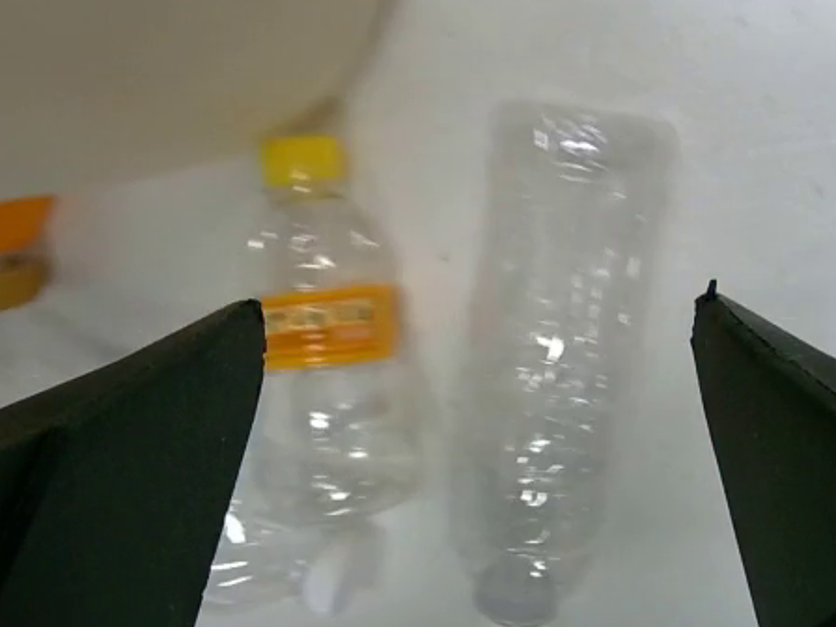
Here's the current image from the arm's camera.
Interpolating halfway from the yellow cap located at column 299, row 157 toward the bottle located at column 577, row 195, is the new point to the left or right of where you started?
Right.
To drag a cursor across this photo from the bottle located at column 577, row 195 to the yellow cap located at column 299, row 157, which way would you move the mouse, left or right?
Left.
